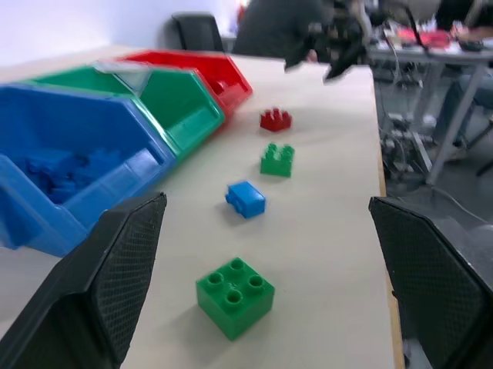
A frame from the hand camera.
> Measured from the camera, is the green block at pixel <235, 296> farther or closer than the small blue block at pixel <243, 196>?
closer
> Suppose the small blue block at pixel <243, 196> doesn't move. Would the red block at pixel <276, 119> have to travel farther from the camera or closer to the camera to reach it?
closer
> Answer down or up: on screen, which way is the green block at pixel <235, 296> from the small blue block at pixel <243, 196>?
down
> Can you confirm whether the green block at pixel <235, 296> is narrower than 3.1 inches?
yes
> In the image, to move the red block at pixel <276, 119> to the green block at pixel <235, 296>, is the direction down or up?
down
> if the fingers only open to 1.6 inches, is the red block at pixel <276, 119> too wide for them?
no
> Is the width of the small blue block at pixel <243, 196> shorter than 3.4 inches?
yes
